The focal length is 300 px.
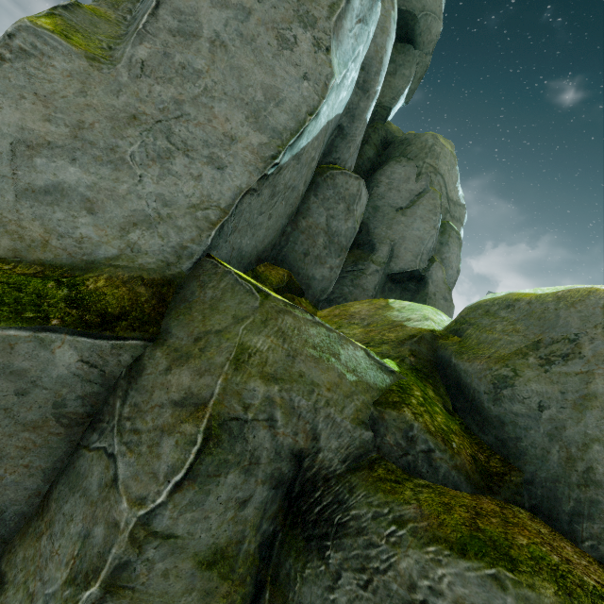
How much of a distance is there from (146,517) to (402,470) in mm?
2158

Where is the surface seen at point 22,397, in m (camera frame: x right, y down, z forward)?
(-2.45, 0.84, 2.64)

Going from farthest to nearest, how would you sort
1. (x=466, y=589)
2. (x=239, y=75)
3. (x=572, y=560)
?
(x=239, y=75), (x=572, y=560), (x=466, y=589)

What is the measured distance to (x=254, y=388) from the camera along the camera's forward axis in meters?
2.71

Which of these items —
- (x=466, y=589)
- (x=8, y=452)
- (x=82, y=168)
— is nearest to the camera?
(x=466, y=589)

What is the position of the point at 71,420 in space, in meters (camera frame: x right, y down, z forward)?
(-2.17, 1.11, 2.84)

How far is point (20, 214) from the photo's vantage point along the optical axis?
3.46 metres

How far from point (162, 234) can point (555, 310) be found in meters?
4.91

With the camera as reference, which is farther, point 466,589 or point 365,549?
point 365,549

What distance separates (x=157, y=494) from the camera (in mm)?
2141

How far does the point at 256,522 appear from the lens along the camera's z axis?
262 cm

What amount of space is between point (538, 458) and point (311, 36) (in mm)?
6494

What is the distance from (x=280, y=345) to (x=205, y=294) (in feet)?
3.94

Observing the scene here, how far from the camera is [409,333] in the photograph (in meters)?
4.80

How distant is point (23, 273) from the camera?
3248mm

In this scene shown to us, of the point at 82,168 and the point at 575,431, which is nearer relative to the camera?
the point at 575,431

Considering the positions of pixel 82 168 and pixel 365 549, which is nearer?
pixel 365 549

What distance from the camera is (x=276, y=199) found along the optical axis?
5.41m

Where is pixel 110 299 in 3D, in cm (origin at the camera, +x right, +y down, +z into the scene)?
(-207, -3, 326)

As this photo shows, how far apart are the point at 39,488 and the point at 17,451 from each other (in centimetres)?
39

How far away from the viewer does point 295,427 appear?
283 cm

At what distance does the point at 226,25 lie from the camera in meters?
4.35

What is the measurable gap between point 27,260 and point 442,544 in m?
4.83
